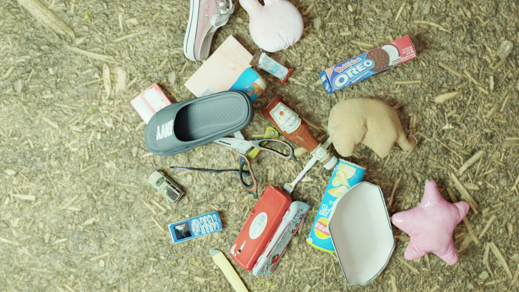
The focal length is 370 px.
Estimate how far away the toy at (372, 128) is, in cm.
85.2
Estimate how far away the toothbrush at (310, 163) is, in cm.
88.2
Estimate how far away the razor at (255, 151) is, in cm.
87.4
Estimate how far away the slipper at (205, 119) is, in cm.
77.9
